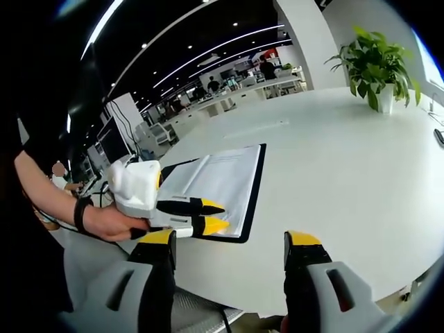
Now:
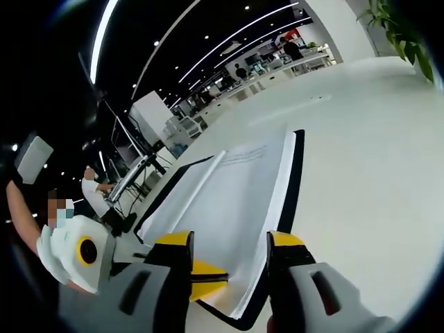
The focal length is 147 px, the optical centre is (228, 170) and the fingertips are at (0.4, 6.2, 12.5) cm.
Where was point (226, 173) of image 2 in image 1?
[214, 168]
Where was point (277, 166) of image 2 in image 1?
[252, 166]
